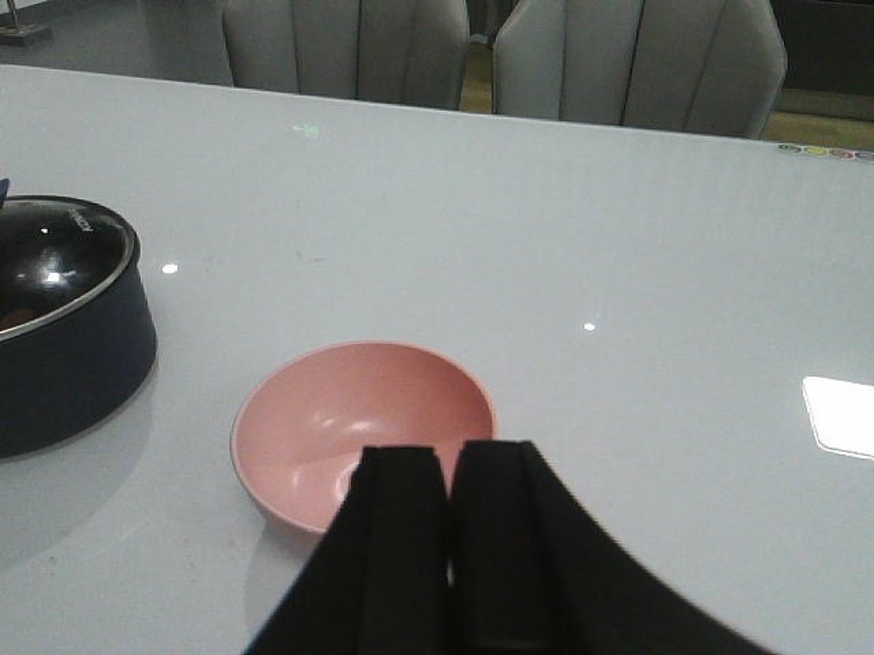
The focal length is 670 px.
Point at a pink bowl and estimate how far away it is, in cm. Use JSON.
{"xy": [344, 399], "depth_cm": 39.6}
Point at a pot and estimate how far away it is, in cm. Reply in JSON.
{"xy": [77, 330], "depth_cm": 36.9}
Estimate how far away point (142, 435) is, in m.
0.412
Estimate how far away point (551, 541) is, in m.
0.081
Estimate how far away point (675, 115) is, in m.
1.207
